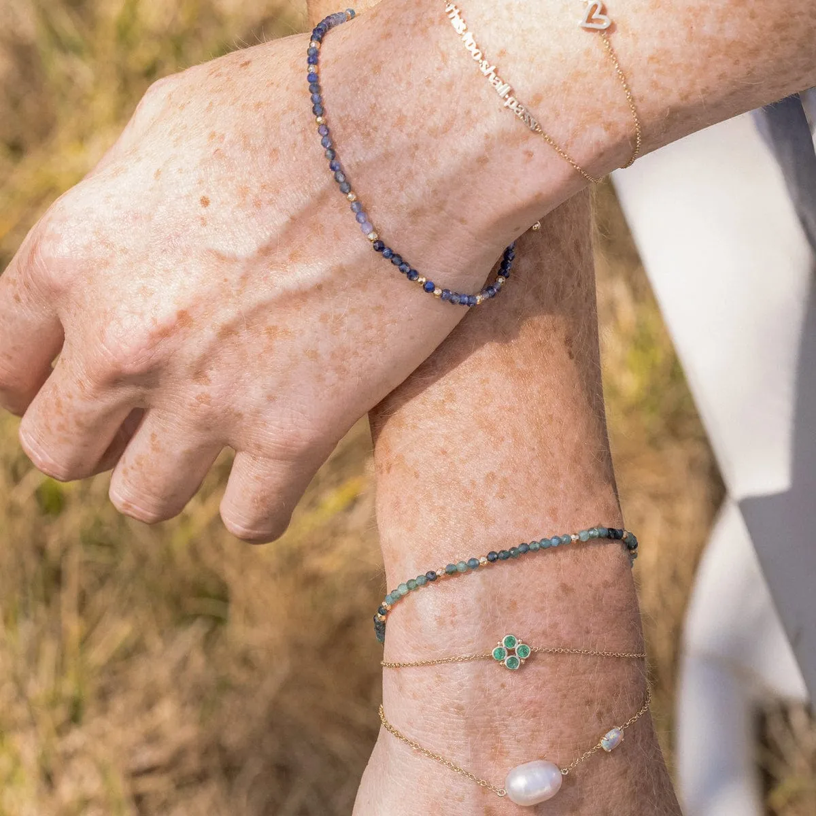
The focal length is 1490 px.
Tell me the distance from the camera to the blue beaded bracelet at (358, 204).
[A] 60.5 cm [B] 29.9 cm
=> [B] 29.9 cm
Is the teal beaded bracelet at (498, 557) more distant from the camera than 20 cm?
[A] No [B] Yes
=> [B] Yes
what depth is the surface at (549, 277) at
[A] 33.4 cm [B] 63.4 cm [C] 120.4 cm [D] 228.7 cm
=> [A] 33.4 cm
Is the surface at (416, 430) nearer than 77 cm to the camera or not?
[A] No [B] Yes
=> [B] Yes
The surface at (287, 366) — depth?
[A] 31.1 cm [B] 14.2 cm [C] 6.5 cm
=> [A] 31.1 cm
How far does the blue beaded bracelet at (358, 204) sit from the teal beaded bracelet at (498, 557)?
[A] 8.1 cm [B] 2.8 cm [C] 4.7 cm
=> [A] 8.1 cm
